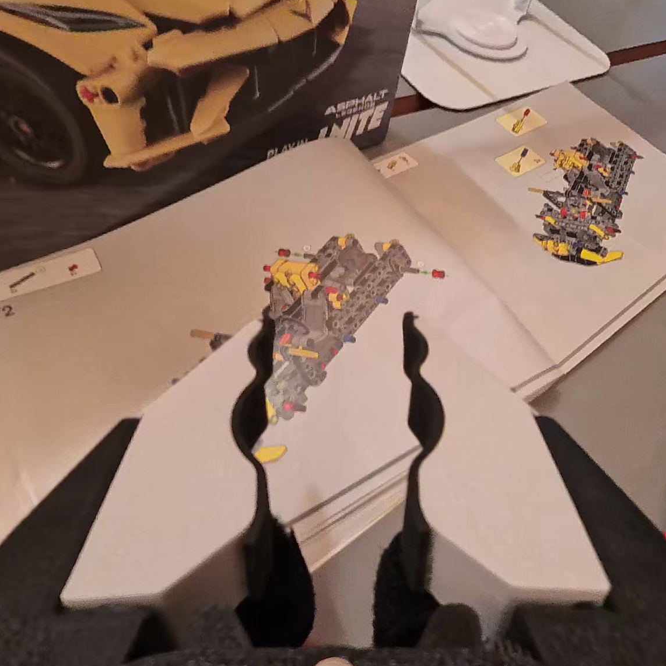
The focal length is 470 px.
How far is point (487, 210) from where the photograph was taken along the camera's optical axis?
1.058 ft

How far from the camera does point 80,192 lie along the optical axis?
0.788 ft

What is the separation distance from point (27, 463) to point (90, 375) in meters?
0.045

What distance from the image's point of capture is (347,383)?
23.4 centimetres

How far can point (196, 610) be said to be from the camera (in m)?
0.063

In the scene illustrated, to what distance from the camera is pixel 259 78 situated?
253 millimetres

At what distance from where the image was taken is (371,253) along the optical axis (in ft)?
0.874

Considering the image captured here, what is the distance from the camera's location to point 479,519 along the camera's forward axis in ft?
0.230

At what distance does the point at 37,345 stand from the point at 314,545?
16.1cm

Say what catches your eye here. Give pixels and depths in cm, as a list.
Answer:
- open instruction booklet (124, 347): 23.3 cm

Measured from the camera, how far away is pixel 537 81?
1.397ft

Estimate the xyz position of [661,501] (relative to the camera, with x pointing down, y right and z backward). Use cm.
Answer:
(8.7, 16.8, -23.0)

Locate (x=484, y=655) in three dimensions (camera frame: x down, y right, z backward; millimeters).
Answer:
(36, 17, -50)
